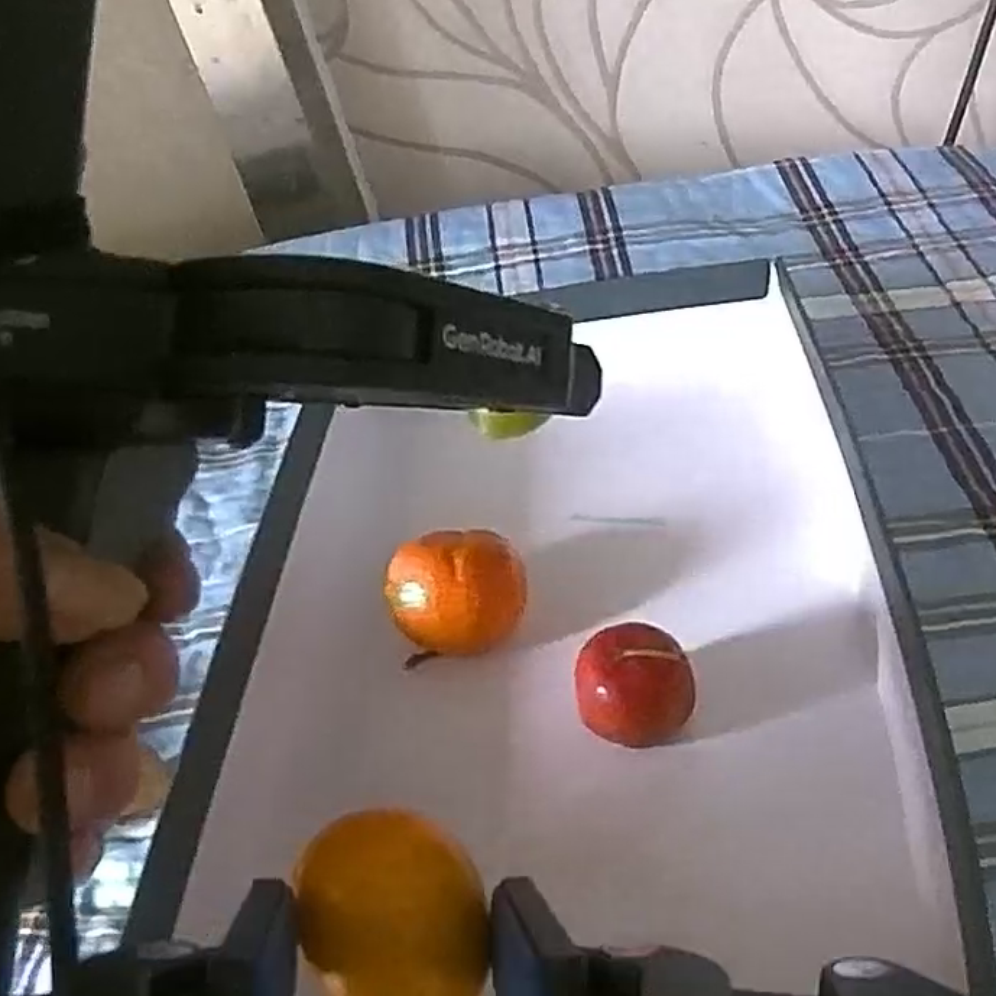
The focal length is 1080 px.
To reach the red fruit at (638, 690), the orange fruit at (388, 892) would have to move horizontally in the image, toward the right.
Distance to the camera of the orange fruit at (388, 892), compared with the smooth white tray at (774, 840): closer.
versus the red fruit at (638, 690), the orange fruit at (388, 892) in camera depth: closer
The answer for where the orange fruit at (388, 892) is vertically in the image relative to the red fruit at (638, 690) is down.
